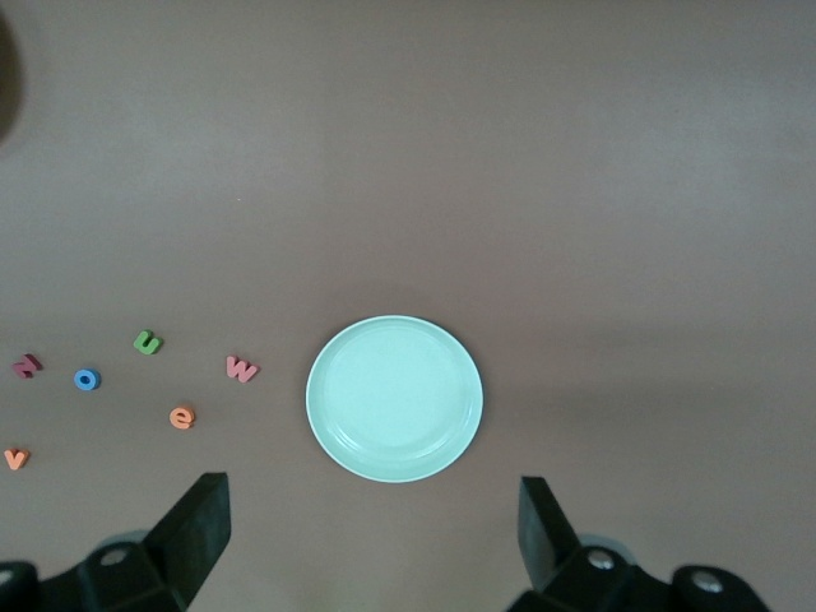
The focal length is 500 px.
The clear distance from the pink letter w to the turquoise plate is 64 millimeters.
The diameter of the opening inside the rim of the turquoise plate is 188 millimeters.
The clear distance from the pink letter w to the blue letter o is 151 millimeters.
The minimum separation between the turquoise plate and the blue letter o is 246 millimeters.
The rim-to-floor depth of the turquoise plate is 16 millimeters.
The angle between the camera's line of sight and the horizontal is 80°.
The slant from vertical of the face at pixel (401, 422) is 88°.
